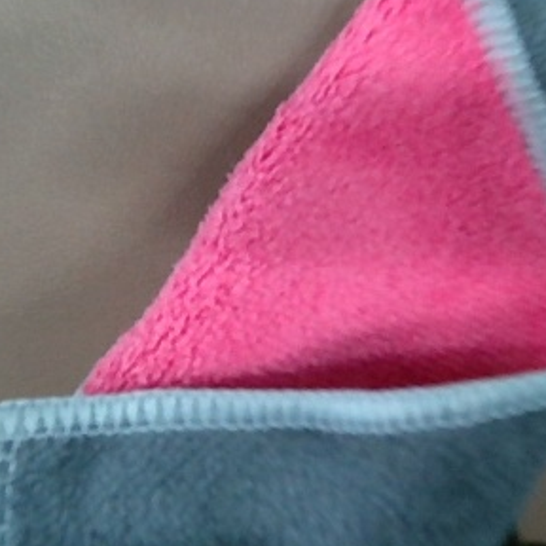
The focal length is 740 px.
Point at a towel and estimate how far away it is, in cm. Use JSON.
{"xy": [272, 497], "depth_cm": 10.5}
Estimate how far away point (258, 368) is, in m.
0.111
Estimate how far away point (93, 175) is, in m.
0.141
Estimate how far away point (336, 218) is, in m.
0.119
